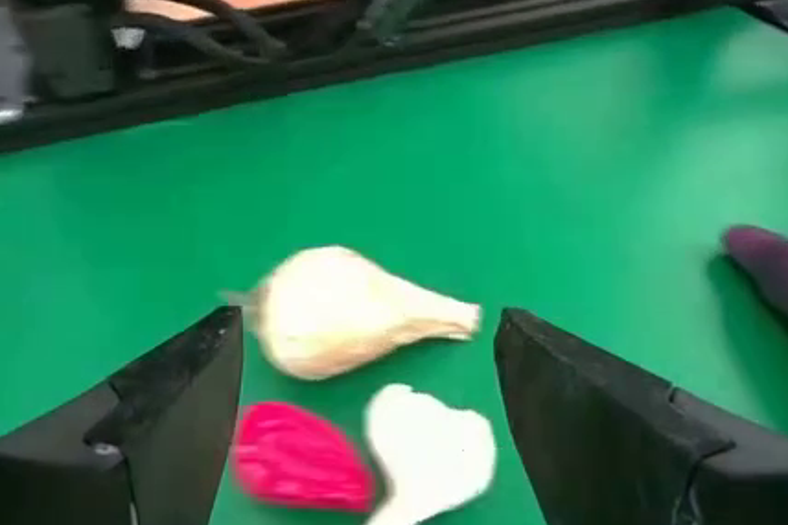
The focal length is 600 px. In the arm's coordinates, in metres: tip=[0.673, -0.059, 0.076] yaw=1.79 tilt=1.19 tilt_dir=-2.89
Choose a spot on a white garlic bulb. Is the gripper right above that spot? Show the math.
White garlic bulb: pixel (429, 454)
Going straight down, the gripper lands at: (388, 488)
Offset right in the picture ≈ 0.012 m
Offset up in the picture ≈ 0.006 m
Picture right, in the arm's axes = (cos(yaw), sin(yaw)) = (cos(1.79), sin(1.79)) = (-0.217, 0.976)
Picture up, in the arm's axes = (-sin(yaw), cos(yaw)) = (-0.976, -0.217)
Move = offset right × picture right + offset up × picture up = 0.012 × (-0.217, 0.976) + 0.006 × (-0.976, -0.217) = (-0.008, 0.010) m
New position = tip + move = (0.673, -0.059) + (-0.008, 0.010) = (0.665, -0.049) m
Length of the move = √((-0.008)² + 0.010²) = 0.013 m
Lined up (within 0.02 m)? 0.013 < 0.02, so yes
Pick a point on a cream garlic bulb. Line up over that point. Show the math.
Cream garlic bulb: pixel (354, 314)
Going straight down, the gripper lands at: (388, 488)
Offset right in the picture ≈ -0.006 m
Offset up in the picture ≈ 0.044 m
Picture right, in the arm's axes = (cos(yaw), sin(yaw)) = (cos(1.79), sin(1.79)) = (-0.217, 0.976)
Picture up, in the arm's axes = (-sin(yaw), cos(yaw)) = (-0.976, -0.217)
Move = offset right × picture right + offset up × picture up = -0.006 × (-0.217, 0.976) + 0.044 × (-0.976, -0.217) = (-0.042, -0.015) m
New position = tip + move = (0.673, -0.059) + (-0.042, -0.015) = (0.631, -0.074) m
Length of the move = √((-0.042)² + (-0.015)²) = 0.045 m
Lined up to begin with (within 0.02 m)? 0.045 ≥ 0.02, so no
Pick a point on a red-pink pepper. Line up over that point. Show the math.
Red-pink pepper: pixel (301, 454)
Going straight down, the gripper lands at: (388, 488)
Offset right in the picture ≈ -0.022 m
Offset up in the picture ≈ 0.008 m
Picture right, in the arm's axes = (cos(yaw), sin(yaw)) = (cos(1.79), sin(1.79)) = (-0.217, 0.976)
Picture up, in the arm's axes = (-sin(yaw), cos(yaw)) = (-0.976, -0.217)
Move = offset right × picture right + offset up × picture up = -0.022 × (-0.217, 0.976) + 0.008 × (-0.976, -0.217) = (-0.003, -0.023) m
New position = tip + move = (0.673, -0.059) + (-0.003, -0.023) = (0.670, -0.082) m
Length of the move = √((-0.003)² + (-0.023)²) = 0.023 m
Lined up to begin with (within 0.02 m)? 0.023 ≥ 0.02, so no
